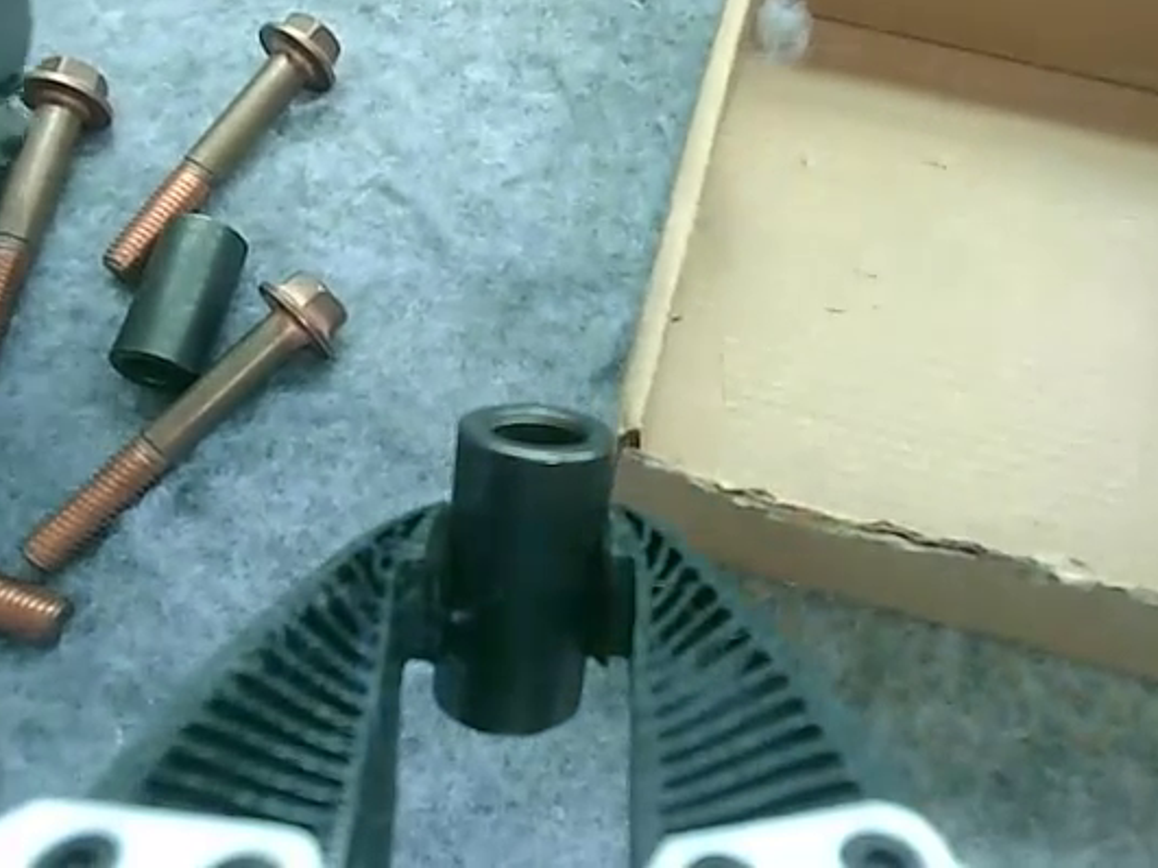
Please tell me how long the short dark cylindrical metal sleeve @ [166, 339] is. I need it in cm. close to 3.7 centimetres
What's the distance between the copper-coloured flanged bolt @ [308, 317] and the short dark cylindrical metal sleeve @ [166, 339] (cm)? About 2.7 centimetres, straight-line.
